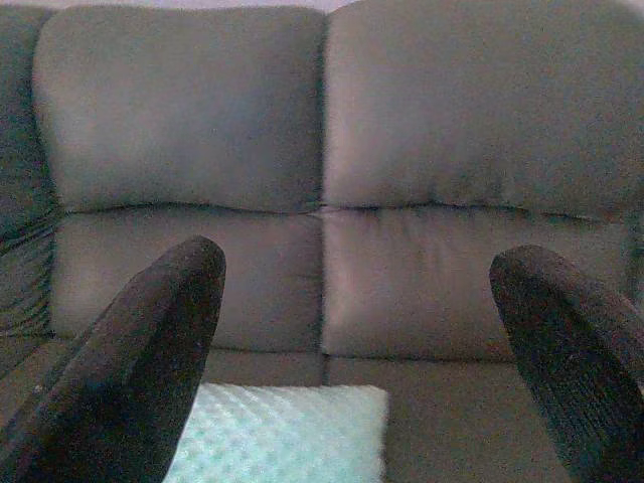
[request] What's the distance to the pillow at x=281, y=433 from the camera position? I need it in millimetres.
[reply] 461 mm
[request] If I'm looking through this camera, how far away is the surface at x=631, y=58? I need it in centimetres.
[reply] 62.5 cm
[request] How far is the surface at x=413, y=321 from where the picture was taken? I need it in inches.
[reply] 27.5 in
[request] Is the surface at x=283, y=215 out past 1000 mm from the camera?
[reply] no
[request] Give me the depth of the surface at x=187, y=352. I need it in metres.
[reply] 0.077 m
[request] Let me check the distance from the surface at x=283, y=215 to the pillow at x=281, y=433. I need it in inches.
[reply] 15.2 in
